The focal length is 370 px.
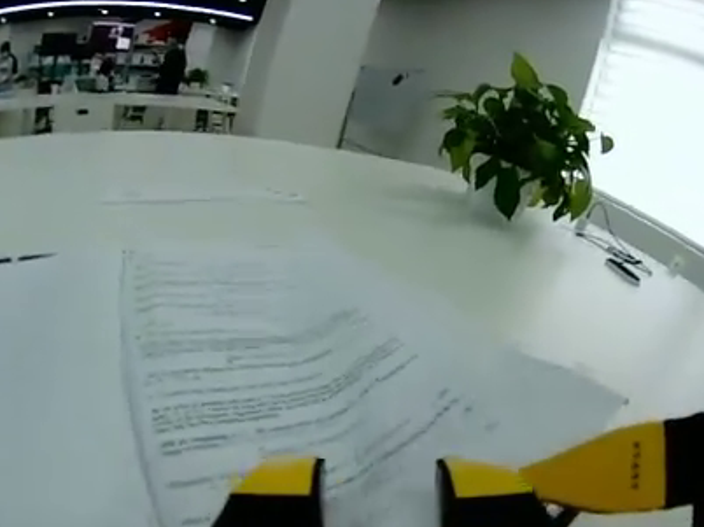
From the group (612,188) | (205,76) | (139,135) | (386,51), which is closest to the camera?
(139,135)

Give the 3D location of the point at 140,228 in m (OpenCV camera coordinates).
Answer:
(-0.205, -0.037, 0.315)

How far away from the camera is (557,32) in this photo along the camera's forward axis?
6.578 ft

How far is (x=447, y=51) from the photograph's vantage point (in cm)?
285.5

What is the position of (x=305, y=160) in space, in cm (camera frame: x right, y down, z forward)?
(-11.1, -24.2, 83.8)

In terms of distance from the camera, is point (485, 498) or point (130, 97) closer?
point (485, 498)

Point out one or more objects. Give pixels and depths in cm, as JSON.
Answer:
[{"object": "potted plant", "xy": [519, 140], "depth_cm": 64.9}]

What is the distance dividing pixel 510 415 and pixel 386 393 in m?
0.076

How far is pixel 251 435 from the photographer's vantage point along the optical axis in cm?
14.1

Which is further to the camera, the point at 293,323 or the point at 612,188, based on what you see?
the point at 612,188

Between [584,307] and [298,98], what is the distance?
269.3cm

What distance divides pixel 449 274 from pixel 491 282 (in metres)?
0.055

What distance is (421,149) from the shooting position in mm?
3037

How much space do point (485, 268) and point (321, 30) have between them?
8.911 ft

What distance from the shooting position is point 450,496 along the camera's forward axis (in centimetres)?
7.7

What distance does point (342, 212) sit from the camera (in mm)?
507

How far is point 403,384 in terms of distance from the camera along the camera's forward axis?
0.194m

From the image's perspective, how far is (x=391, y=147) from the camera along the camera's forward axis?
3289 mm
